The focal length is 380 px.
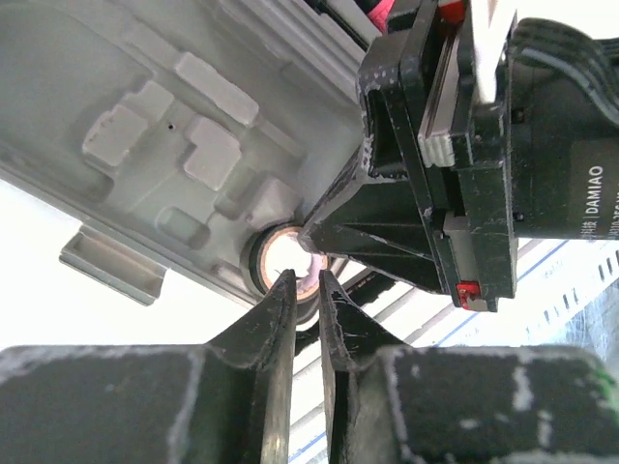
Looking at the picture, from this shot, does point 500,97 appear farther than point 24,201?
No

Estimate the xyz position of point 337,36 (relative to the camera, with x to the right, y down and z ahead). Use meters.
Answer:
(0.012, -0.099, 0.188)

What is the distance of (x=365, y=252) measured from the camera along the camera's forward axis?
18.4cm

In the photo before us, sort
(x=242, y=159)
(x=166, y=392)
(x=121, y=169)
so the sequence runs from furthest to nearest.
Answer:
(x=242, y=159) > (x=121, y=169) > (x=166, y=392)

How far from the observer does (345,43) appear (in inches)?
7.48

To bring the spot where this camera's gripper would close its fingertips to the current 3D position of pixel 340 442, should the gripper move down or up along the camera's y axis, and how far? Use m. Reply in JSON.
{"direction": "down", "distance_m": 0.021}

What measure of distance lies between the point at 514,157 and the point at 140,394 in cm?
11.1

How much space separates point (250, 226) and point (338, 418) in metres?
0.150

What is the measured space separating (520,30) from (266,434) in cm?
11.0

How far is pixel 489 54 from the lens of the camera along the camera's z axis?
0.268ft

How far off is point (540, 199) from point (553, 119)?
0.081ft

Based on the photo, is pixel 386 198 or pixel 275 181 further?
pixel 275 181

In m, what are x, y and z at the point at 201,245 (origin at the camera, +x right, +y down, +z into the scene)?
(-0.056, 0.006, 0.191)

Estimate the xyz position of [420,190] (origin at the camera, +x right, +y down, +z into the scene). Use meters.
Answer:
(0.034, -0.013, 0.120)

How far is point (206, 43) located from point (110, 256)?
4.34 inches

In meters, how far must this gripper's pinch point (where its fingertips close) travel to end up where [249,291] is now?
0.066

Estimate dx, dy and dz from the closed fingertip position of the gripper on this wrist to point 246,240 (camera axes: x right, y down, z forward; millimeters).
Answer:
(-33, -15, 52)

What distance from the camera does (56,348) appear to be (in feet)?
0.114

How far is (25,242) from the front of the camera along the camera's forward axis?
173mm

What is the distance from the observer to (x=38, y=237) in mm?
174

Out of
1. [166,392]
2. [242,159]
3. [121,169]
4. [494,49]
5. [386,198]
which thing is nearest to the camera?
[166,392]

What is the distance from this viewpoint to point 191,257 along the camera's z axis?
18.7cm

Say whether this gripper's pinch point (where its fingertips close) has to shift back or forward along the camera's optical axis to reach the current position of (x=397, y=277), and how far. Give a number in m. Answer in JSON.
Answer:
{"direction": "forward", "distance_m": 0.023}

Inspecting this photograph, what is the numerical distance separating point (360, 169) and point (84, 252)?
12.1 centimetres

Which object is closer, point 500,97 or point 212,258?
point 500,97

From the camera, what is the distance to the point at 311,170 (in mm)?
213

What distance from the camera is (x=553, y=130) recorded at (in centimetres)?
10.0
